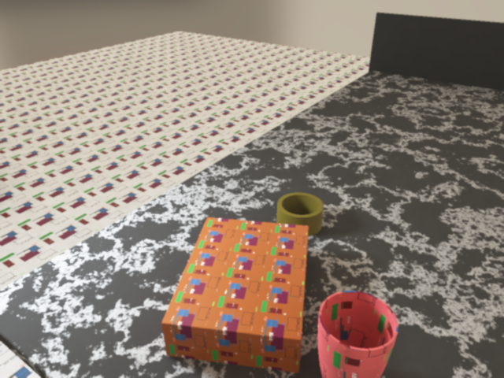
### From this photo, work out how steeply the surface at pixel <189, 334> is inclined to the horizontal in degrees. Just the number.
90

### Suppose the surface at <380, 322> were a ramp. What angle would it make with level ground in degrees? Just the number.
87

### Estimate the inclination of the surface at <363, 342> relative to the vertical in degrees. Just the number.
9

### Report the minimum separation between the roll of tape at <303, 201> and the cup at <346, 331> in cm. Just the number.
28

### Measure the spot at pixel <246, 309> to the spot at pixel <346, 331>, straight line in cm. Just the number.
14

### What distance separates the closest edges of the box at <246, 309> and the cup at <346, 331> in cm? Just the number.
2

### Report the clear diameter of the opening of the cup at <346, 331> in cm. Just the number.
9

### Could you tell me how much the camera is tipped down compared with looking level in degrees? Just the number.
31

